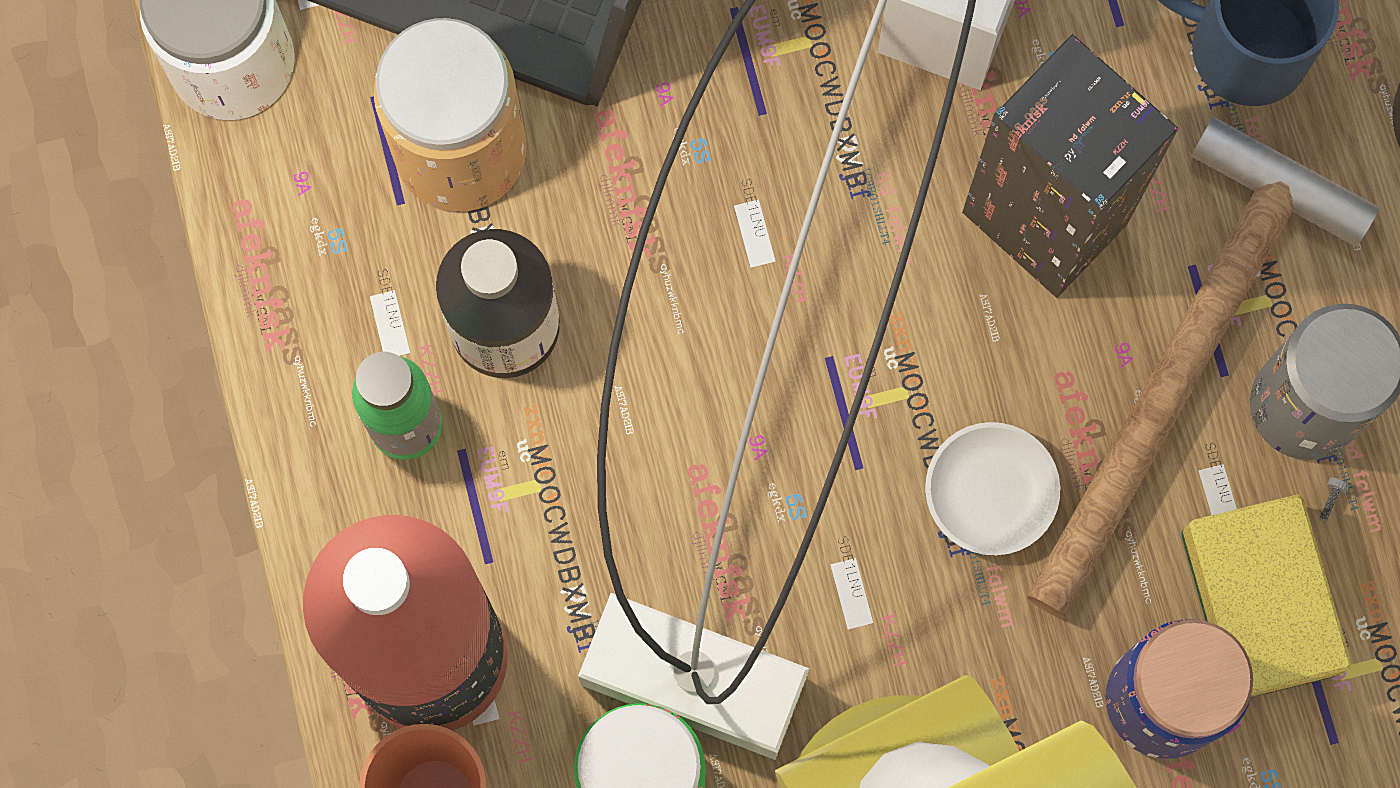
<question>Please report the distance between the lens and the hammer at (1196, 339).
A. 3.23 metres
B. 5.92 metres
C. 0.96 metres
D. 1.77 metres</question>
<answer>D</answer>
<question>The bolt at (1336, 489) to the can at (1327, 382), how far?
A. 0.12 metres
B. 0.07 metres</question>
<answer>A</answer>
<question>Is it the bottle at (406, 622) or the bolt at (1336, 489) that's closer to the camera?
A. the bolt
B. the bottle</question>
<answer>B</answer>
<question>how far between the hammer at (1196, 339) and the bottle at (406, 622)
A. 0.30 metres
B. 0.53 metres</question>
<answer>B</answer>
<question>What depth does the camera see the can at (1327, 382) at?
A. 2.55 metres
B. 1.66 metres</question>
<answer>B</answer>
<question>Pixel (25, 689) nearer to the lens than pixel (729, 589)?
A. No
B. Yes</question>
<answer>A</answer>
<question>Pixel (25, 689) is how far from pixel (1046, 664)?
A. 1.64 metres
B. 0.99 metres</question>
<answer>B</answer>
